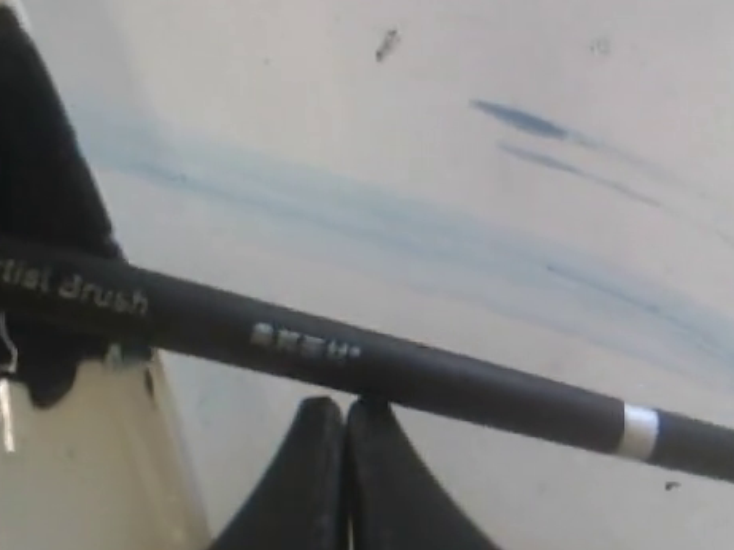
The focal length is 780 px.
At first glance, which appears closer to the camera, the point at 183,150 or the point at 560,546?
the point at 183,150

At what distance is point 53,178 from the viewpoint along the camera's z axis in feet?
0.430

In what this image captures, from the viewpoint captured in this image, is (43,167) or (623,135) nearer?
(43,167)

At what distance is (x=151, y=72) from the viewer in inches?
5.54

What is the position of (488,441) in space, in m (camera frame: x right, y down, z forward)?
(0.025, 0.034, 0.164)

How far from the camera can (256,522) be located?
0.277ft

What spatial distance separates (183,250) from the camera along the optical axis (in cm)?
14.3

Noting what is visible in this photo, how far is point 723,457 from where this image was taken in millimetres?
134

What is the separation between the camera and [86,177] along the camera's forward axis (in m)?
0.137

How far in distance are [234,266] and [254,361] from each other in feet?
0.133

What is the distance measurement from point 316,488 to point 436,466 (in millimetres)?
73

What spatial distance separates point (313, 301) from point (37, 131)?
0.058 m

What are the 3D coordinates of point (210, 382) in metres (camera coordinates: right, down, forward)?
(-0.029, 0.020, 0.145)

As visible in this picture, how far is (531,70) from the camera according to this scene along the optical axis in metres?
0.165

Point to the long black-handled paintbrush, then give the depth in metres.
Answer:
[301,340], 0.110 metres

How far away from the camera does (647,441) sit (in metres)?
0.126
